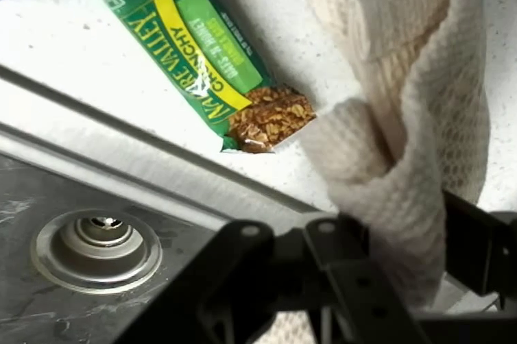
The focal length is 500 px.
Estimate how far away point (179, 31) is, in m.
0.219
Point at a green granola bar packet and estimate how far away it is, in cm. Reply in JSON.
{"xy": [173, 15], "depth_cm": 21.4}
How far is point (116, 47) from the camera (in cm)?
23.8
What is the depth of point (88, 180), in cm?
28.0
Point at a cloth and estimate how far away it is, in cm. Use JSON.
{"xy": [395, 146], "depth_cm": 14.1}
